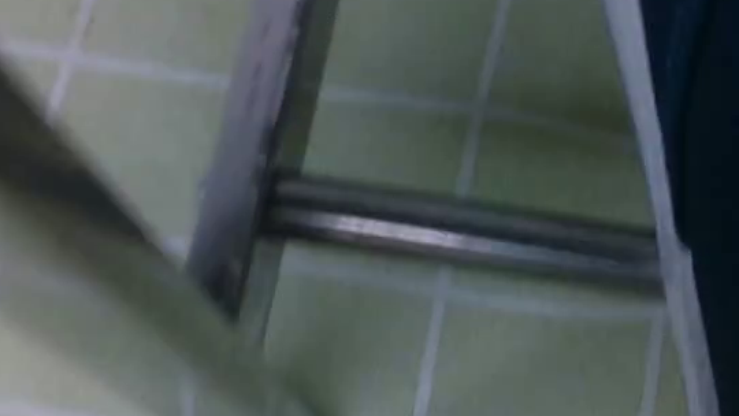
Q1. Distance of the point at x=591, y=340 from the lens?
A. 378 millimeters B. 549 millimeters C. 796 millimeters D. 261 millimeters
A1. D. 261 millimeters

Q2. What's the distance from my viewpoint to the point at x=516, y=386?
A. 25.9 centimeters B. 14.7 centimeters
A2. A. 25.9 centimeters

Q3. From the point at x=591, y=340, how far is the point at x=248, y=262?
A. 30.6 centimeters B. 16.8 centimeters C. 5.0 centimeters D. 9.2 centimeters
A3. D. 9.2 centimeters

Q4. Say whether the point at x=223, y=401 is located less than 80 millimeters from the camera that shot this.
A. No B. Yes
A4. A. No

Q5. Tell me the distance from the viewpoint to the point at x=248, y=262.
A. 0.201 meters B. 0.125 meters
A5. A. 0.201 meters

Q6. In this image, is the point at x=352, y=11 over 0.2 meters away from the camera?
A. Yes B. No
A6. A. Yes

